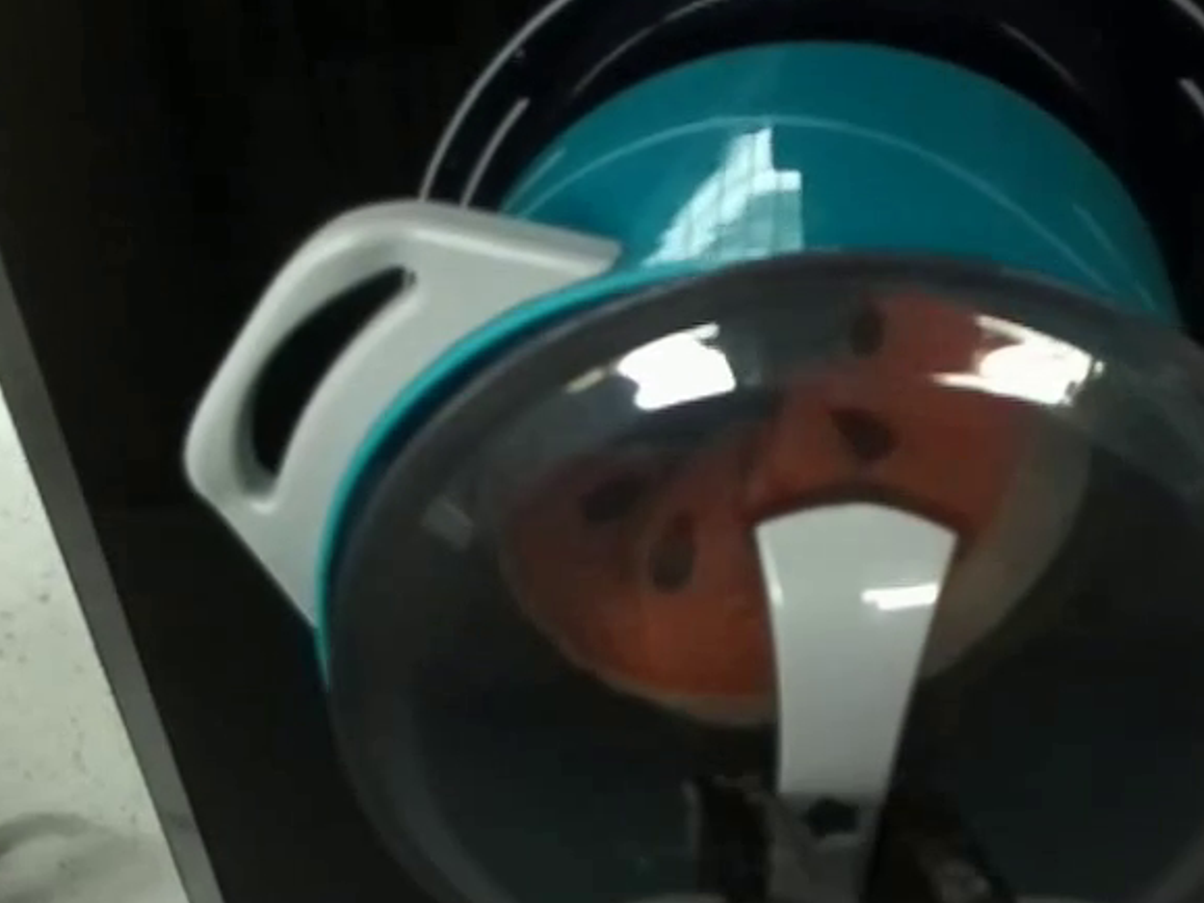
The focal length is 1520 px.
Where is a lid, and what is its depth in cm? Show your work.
Location: (853, 527)
Edge pixels: (834, 257), (843, 825)
Span in the image = √((843 − 834)² + (825 − 257)²) = 568 px
Real span ≈ 5.8 cm
Distance = focal length × real span ÷ span in the image = 1520 × 5.8 ÷ 568 = 15.5 cm
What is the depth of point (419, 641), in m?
0.169
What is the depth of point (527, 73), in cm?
22.5
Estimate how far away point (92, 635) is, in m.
0.323
